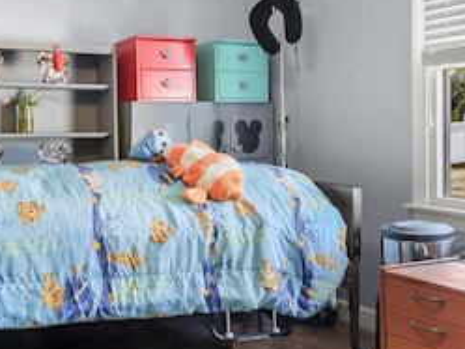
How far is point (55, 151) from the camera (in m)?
4.465
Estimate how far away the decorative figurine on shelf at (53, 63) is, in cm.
448.4
